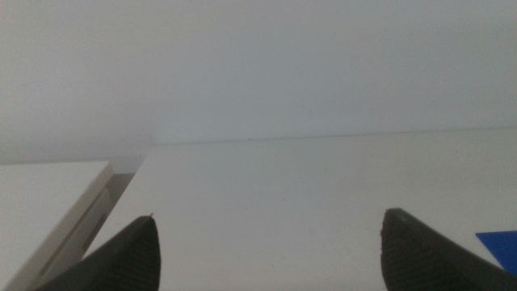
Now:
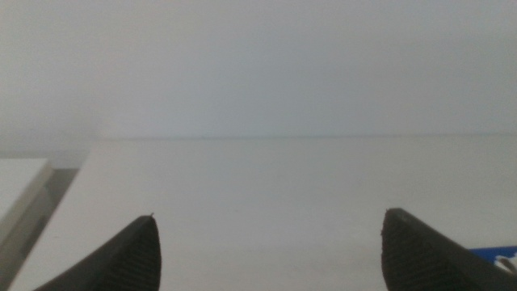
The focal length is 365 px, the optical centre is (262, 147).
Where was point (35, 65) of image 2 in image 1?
[98, 77]
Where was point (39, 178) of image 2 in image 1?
[101, 178]
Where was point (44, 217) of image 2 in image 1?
[105, 214]
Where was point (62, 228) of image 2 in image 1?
[122, 218]
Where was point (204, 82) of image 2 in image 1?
[250, 85]
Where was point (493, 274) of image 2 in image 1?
on the gripper
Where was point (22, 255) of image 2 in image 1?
[85, 247]
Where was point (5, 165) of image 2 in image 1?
[71, 168]
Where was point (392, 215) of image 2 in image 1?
on the gripper
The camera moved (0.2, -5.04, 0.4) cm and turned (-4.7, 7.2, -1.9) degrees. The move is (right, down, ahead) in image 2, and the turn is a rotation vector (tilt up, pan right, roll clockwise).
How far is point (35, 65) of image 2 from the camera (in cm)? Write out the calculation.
Same point in image 1: (98, 77)
Lens distortion: small
Corrected for the turn = (98, 77) rotated by (4.7, -7.2, 1.9) degrees = (38, 33)
Parallax in y = 33 − 65 = -32 px
Pixels from centre = 33 − 147 = -114 px
Depth = (focal length × move down − pixels from centre × move ahead) ÷ parallax = (365 × (-5.04) − (-114) × 0.4) ÷ (-32) = (-1839.6 − (-45.6)) ÷ (-32) = -1794 ÷ (-32) = 56.1 cm
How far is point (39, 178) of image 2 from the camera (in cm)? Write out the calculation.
Same point in image 1: (101, 178)
Lens distortion: small
Corrected for the turn = (101, 178) rotated by (4.7, -7.2, 1.9) degrees = (43, 143)
Parallax in y = 143 − 178 = -35 px
Pixels from centre = 143 − 147 = -4 px
Depth = (focal length × move down − pixels from centre × move ahead) ÷ parallax = (365 × (-5.04) − (-4) × 0.4) ÷ (-35) = (-1839.6 − (-1.6)) ÷ (-35) = -1838 ÷ (-35) = 52.5 cm
